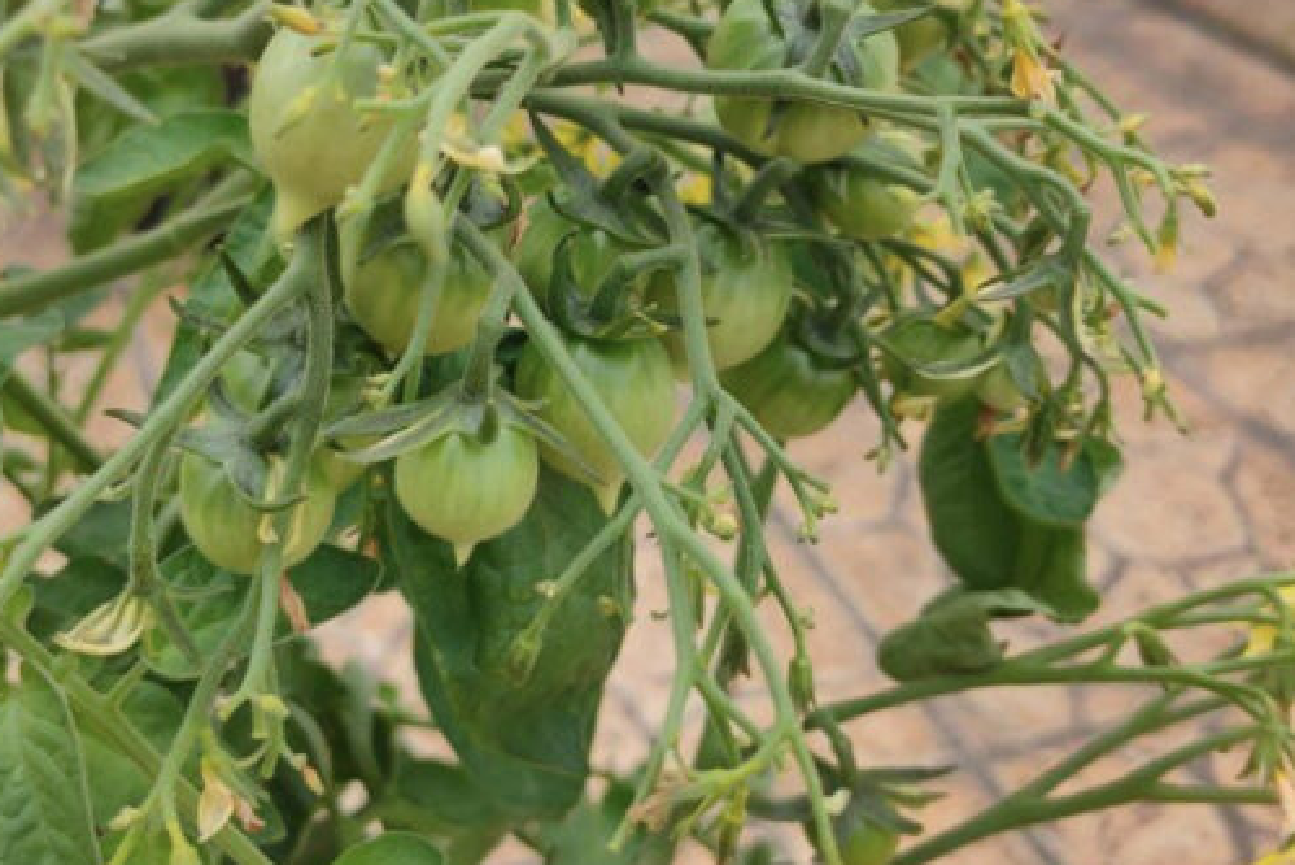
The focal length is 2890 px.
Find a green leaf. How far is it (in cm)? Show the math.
Pixel: (489, 650)
Endpoints: (522, 814), (543, 474)
Size in the image = √((543 − 522)² + (814 − 474)²) = 341 px
Actual size ≈ 5.7 cm
Depth = focal length × actual size ÷ size in the image = 2890 × 5.7 ÷ 341 = 48.3 cm
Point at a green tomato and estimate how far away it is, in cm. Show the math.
Pixel: (320, 123)
Endpoints: (315, 37), (323, 209)
Size in the image = √((323 − 315)² + (209 − 37)²) = 172 px
Actual size ≈ 2.3 cm
Depth = focal length × actual size ÷ size in the image = 2890 × 2.3 ÷ 172 = 38.6 cm
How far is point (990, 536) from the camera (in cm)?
56.8
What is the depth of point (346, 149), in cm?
39.4
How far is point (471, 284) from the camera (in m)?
0.427
